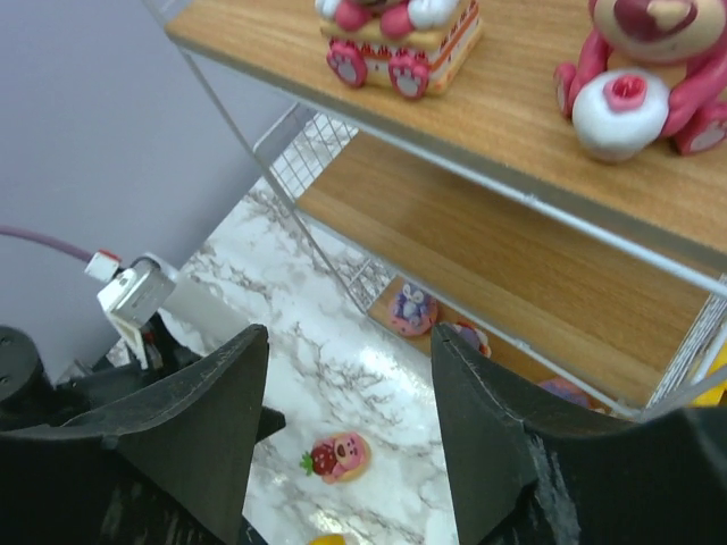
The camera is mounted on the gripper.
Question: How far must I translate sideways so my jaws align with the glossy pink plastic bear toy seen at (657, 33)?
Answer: 7.1cm right

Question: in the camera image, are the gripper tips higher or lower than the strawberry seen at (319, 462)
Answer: higher

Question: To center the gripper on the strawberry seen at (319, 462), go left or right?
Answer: left

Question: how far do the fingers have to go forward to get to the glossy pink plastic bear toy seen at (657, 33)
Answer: approximately 2.2cm

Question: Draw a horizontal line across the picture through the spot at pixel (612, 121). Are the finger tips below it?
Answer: yes

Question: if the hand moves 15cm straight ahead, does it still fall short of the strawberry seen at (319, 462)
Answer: no

